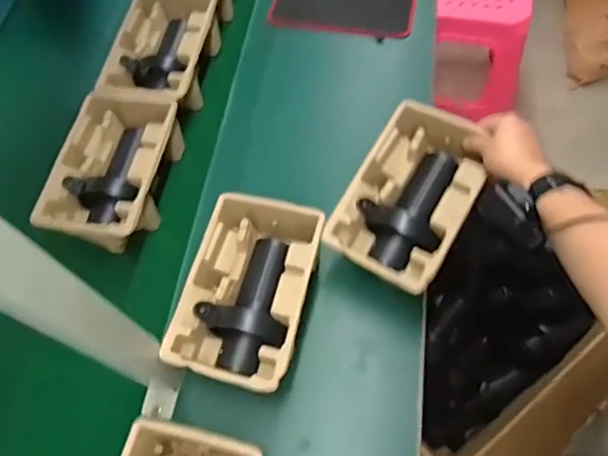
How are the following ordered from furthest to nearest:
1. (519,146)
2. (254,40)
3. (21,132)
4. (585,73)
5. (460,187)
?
(585,73) → (21,132) → (254,40) → (460,187) → (519,146)

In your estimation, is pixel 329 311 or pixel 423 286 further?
pixel 329 311

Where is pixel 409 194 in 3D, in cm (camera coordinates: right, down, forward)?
(13.7, -4.5, 68.4)

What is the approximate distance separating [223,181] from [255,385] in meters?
0.37

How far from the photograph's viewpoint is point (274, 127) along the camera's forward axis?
0.91 metres

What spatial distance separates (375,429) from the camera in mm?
648

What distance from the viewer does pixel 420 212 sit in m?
0.66

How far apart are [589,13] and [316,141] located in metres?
1.20

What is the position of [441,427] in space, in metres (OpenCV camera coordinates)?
(0.315, 0.456, 1.246)

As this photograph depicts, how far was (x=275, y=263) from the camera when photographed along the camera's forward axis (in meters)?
0.67

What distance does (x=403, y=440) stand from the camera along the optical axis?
0.64 metres

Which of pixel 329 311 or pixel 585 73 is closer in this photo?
pixel 329 311

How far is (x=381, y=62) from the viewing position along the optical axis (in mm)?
929

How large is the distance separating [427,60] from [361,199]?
0.40 meters

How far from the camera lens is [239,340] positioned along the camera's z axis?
64.7 cm

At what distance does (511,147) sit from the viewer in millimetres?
586

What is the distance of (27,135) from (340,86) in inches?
25.59

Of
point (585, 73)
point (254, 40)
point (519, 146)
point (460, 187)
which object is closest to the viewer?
point (519, 146)

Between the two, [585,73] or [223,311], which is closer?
[223,311]

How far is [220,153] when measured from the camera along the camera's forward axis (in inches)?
33.70

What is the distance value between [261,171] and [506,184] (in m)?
0.45

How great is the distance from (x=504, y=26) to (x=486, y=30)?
44mm

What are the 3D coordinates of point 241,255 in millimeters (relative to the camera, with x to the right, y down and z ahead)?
(-81, 34, 683)
